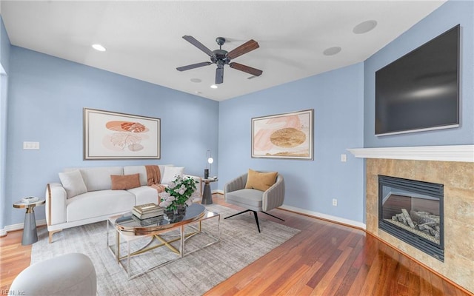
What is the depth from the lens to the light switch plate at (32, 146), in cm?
290.8
